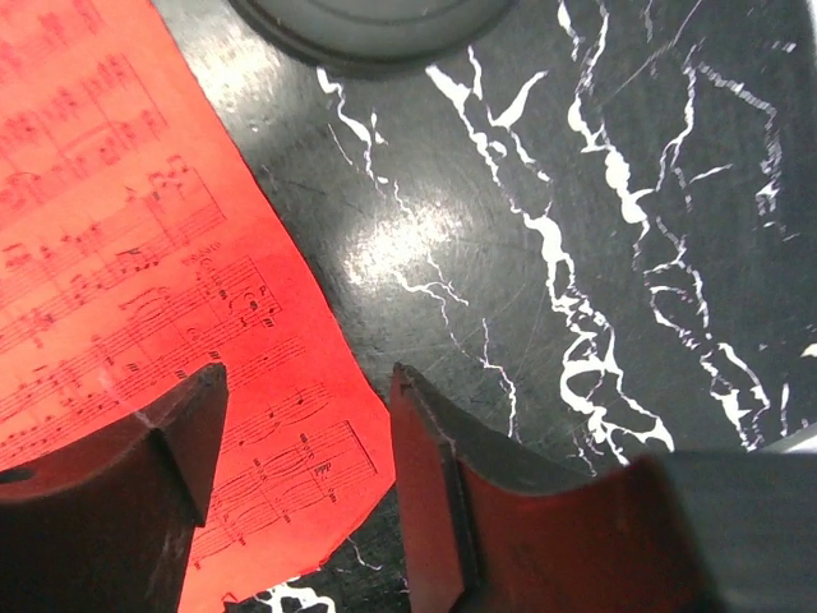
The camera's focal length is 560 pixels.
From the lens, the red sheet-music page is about 7.3 inches away.
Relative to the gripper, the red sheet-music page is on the left.
